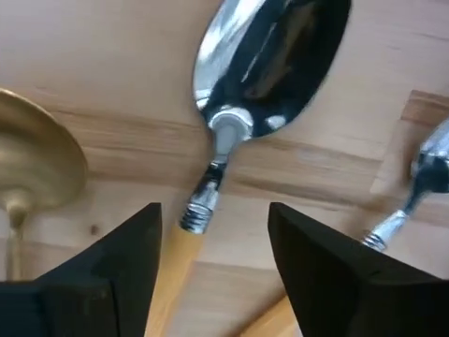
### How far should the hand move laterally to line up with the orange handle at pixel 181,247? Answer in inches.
Close to 0.6 inches to the left.

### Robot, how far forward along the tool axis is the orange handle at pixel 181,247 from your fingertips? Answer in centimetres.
About 0.7 centimetres along the axis.

